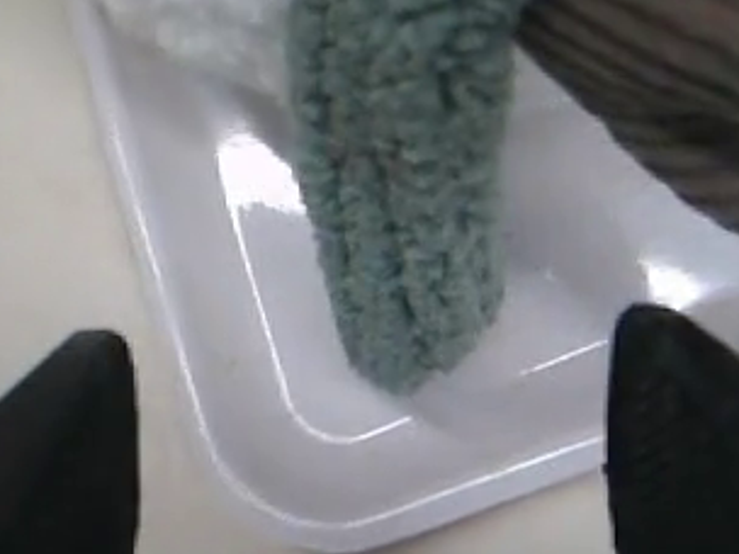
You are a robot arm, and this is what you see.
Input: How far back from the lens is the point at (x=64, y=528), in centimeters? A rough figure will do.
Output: About 9 centimeters.
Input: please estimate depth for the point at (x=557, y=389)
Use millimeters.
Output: About 236 millimeters.
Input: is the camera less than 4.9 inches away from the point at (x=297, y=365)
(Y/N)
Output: N.
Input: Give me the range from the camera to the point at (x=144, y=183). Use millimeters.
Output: About 255 millimeters.
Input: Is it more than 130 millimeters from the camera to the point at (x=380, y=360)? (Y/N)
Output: Y.
